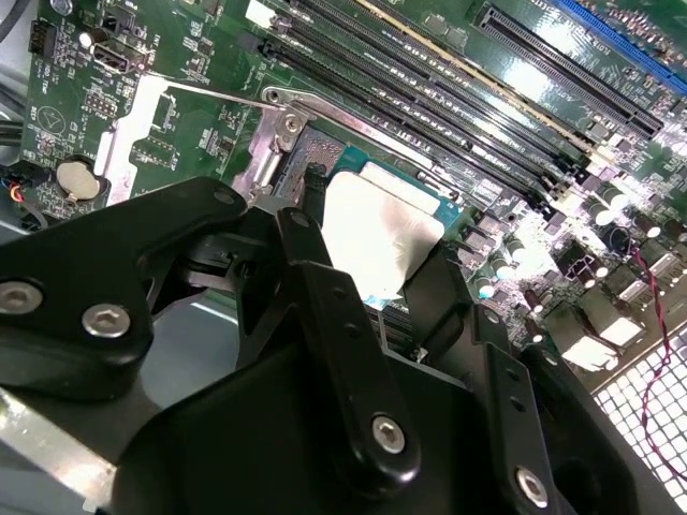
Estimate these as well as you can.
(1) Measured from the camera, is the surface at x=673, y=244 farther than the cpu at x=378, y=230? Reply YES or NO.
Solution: YES
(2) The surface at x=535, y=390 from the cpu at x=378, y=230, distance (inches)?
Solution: That's roughly 3 inches.
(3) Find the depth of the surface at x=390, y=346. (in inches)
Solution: Depth: 10 inches.
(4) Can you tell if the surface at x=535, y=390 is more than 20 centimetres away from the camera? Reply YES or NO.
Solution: NO
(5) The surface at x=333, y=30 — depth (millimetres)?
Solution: Roughly 165 millimetres.
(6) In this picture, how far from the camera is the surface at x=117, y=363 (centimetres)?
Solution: Maybe 6 centimetres.
